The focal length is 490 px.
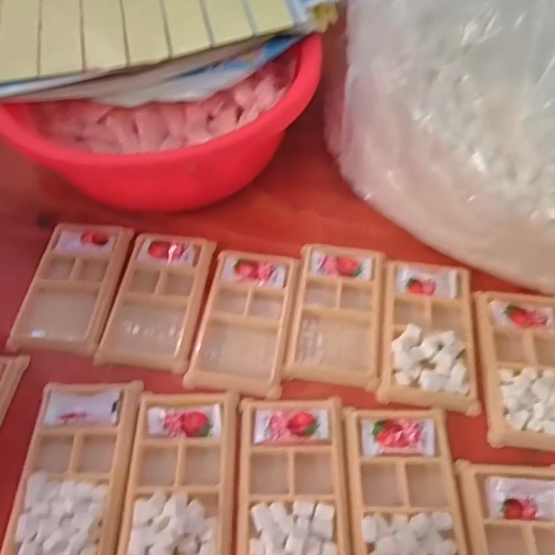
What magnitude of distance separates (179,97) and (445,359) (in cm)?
33.6

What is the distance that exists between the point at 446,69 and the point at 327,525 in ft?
1.12

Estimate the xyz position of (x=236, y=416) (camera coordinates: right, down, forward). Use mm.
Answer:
(-33, 110, 387)

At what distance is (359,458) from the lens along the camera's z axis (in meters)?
0.36

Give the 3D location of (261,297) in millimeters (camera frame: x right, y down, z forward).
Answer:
(-15, 18, 446)

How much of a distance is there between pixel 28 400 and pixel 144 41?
13.24 inches

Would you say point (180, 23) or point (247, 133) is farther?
point (180, 23)

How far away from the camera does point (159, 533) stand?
32.7 centimetres

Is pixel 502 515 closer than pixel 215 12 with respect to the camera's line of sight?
Yes

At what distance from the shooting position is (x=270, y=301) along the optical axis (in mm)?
443

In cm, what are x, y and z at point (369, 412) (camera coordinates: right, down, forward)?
(7.1, 10.5, 37.9)

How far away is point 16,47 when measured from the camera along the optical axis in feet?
1.48

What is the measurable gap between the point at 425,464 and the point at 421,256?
0.19m

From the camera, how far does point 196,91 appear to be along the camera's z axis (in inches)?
18.20

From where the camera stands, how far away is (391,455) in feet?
1.20

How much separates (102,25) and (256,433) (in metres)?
0.41

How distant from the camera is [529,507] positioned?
341mm

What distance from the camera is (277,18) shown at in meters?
0.46

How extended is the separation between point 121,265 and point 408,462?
306mm

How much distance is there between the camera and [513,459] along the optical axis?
0.37 m

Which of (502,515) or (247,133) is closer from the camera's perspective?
(502,515)

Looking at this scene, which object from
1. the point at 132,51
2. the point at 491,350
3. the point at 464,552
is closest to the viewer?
the point at 464,552

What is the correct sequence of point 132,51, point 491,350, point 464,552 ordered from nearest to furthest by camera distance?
point 464,552, point 491,350, point 132,51
